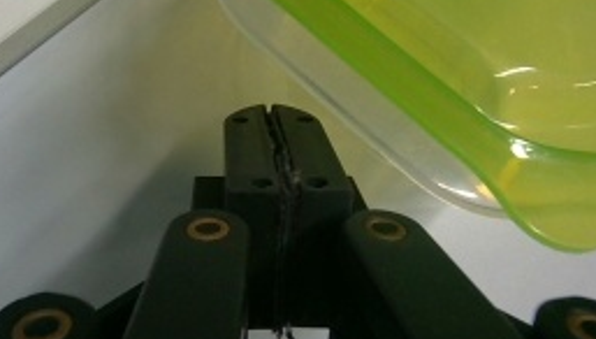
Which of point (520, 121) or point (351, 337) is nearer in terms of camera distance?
point (351, 337)

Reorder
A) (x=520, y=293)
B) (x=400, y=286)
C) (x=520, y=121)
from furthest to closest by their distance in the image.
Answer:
(x=520, y=121) → (x=520, y=293) → (x=400, y=286)

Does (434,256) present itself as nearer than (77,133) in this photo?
Yes

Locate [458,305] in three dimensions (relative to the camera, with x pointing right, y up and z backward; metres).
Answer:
(0.018, -0.016, -0.063)

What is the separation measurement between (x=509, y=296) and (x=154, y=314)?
0.08 meters

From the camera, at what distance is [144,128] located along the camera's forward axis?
120 millimetres

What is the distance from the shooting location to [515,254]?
4.68 inches

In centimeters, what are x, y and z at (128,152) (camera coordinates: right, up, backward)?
(-4.1, 0.4, -11.7)

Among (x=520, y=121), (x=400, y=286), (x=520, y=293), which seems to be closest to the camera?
(x=400, y=286)

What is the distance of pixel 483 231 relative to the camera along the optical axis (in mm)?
120

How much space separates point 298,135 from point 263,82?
3.1 cm

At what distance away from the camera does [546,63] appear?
0.15 m

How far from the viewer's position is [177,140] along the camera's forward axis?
0.397 ft

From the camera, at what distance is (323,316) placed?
84 mm

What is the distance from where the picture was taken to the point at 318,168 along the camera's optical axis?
85 millimetres

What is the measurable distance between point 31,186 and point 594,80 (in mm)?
154

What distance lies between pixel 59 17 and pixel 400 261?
100 millimetres

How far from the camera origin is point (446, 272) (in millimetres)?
69

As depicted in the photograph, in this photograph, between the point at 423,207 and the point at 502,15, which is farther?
the point at 502,15

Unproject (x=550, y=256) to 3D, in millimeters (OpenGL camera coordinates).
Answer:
(54, -19, -121)

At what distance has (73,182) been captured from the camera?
4.36 inches

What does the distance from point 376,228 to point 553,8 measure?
124 mm

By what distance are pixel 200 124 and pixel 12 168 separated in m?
0.05
